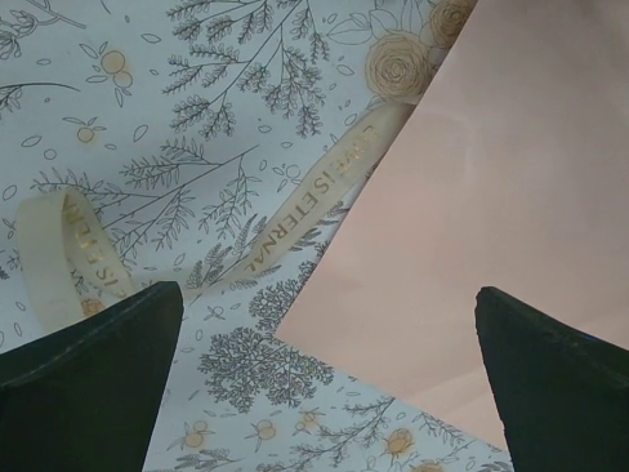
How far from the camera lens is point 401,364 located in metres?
0.334

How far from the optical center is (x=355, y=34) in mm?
283

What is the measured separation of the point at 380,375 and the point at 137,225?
18.1 cm

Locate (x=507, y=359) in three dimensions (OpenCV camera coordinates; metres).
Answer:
(0.047, 0.030, 0.122)

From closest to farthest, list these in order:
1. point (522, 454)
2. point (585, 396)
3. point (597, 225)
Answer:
point (585, 396) < point (522, 454) < point (597, 225)

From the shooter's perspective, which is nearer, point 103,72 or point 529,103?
point 103,72

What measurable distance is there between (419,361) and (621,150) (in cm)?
18.8

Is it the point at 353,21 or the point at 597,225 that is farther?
the point at 597,225

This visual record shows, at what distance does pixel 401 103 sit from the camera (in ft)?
0.964

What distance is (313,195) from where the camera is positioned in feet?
0.976

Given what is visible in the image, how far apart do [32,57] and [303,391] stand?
0.825ft

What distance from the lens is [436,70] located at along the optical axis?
11.51 inches

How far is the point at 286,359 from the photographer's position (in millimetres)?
328

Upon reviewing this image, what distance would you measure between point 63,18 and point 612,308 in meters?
0.384

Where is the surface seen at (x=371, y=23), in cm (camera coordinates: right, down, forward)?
(3.2, -11.9, 28.2)

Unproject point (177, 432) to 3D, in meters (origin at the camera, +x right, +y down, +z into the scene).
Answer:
(-0.090, 0.129, 0.333)

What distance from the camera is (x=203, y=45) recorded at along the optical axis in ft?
0.909

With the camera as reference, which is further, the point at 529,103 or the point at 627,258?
the point at 627,258

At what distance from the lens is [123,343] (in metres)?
0.111

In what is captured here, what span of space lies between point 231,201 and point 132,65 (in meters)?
0.091

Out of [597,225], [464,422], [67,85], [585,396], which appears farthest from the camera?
[464,422]

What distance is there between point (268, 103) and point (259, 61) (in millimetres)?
23

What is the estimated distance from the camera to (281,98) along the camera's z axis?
28.8 centimetres
